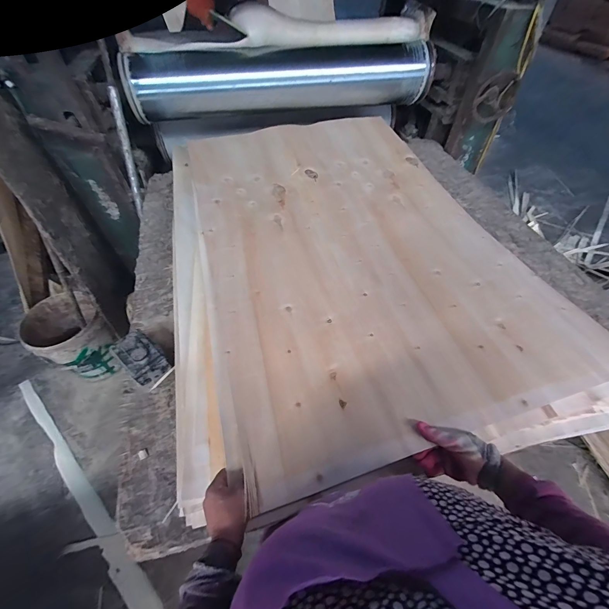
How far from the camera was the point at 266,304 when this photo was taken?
703 mm

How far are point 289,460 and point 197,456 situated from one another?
172 mm

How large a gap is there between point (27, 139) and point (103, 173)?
0.655 feet

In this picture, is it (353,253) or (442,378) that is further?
(353,253)

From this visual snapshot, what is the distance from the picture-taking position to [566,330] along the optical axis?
25.99 inches

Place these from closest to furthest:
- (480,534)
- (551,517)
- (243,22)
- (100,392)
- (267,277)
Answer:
(480,534) < (551,517) < (267,277) < (243,22) < (100,392)

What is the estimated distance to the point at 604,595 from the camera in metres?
0.174

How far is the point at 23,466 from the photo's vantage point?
1258 millimetres

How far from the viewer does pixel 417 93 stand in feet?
4.125

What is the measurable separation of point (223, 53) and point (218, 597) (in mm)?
1437

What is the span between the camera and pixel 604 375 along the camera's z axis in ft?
1.956

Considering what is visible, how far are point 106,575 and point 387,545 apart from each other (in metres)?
1.357

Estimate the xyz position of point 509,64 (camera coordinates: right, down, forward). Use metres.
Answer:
(0.724, -0.847, 1.038)

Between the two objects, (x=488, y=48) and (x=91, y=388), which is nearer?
(x=488, y=48)

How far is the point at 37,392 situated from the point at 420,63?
2279 mm

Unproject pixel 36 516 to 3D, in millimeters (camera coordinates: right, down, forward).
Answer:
(-1054, 834, 1157)

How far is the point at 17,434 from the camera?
4.466 ft

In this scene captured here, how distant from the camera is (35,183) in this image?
3.032 feet

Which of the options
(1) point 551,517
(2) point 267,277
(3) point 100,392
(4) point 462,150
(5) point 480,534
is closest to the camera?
(5) point 480,534

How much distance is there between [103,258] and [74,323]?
1.770 ft

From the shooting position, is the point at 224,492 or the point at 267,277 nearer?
the point at 224,492

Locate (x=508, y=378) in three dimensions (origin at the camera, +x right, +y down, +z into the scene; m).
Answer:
(0.416, 0.150, 0.600)

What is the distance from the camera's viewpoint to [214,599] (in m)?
0.330
